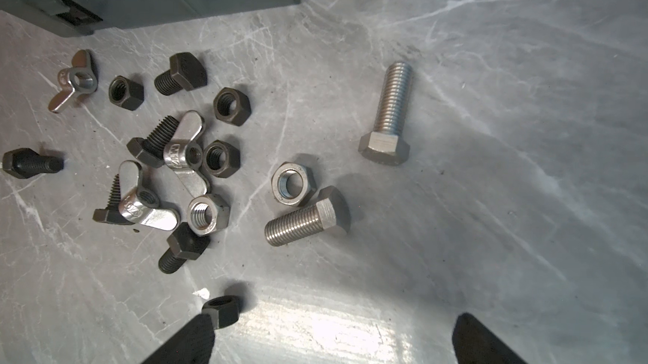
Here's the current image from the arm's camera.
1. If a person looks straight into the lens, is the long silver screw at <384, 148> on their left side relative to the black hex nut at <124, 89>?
yes
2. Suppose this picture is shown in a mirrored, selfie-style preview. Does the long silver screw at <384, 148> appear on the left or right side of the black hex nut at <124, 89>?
left
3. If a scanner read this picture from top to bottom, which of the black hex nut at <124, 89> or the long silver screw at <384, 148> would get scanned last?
the long silver screw
